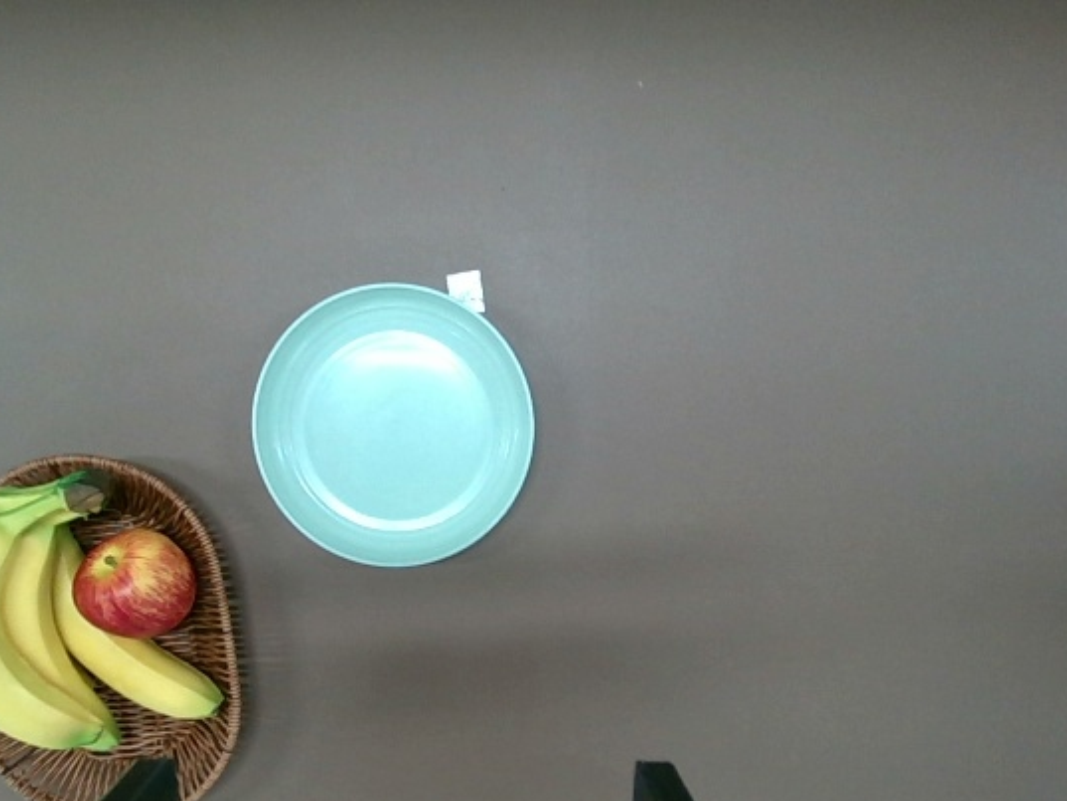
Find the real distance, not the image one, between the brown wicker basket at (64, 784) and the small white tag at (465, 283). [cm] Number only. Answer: 47.9
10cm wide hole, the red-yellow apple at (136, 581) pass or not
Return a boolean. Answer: True
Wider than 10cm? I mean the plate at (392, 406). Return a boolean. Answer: True
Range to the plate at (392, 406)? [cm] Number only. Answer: 55.5
